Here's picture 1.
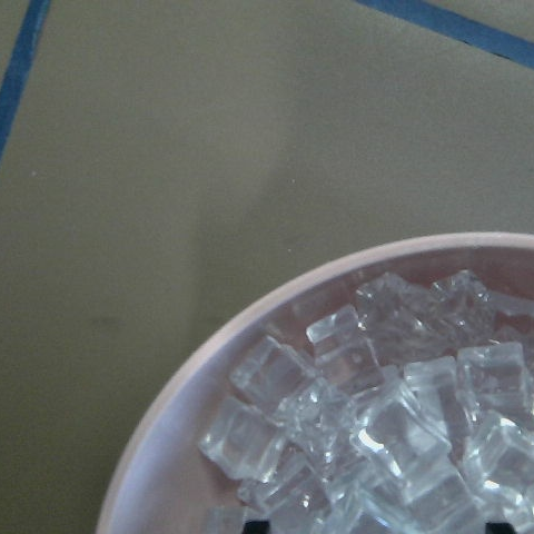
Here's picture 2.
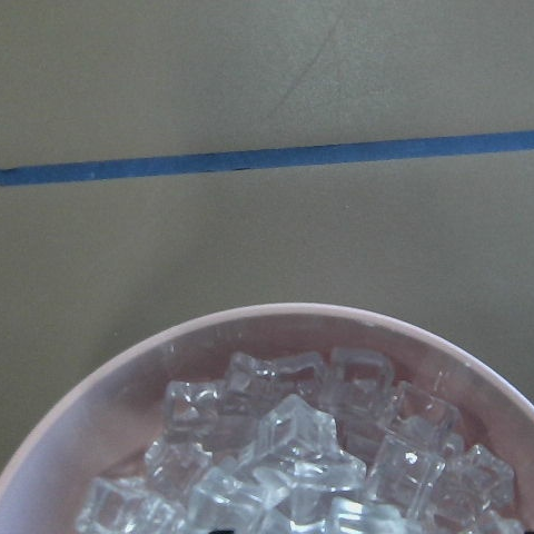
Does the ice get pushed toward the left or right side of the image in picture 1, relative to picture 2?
Left.
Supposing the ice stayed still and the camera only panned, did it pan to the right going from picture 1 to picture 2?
No.
